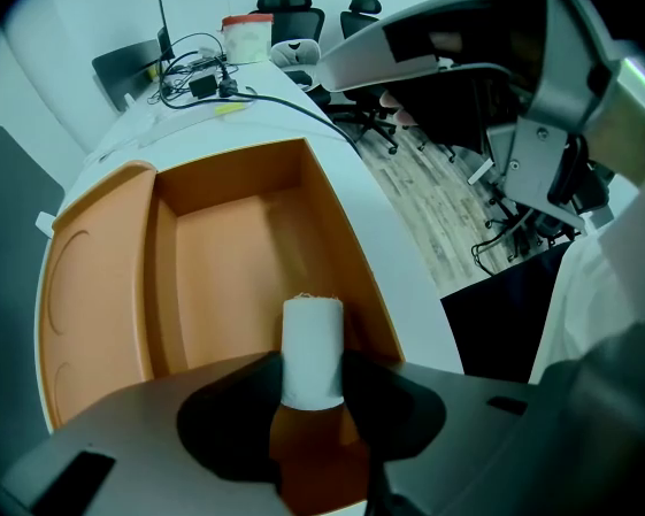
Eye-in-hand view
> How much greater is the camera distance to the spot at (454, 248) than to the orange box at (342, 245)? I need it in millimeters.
about 1064 mm
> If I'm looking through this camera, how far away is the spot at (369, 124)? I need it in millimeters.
about 1457 mm
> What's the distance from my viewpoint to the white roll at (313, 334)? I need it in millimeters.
about 91 mm
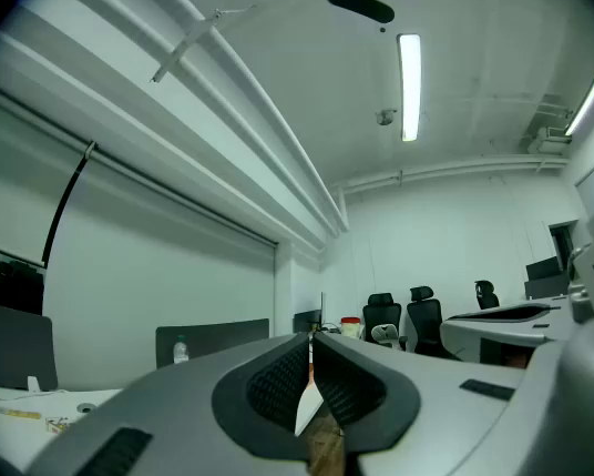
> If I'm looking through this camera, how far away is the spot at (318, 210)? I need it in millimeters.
about 1780 mm
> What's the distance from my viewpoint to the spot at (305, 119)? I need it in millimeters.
about 1932 mm
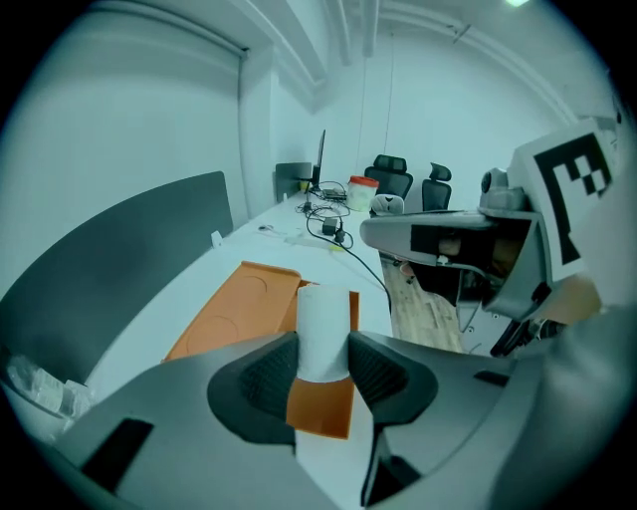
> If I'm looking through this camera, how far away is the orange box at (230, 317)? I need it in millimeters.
about 214 mm
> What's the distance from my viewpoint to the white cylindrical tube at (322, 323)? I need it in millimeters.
about 94 mm
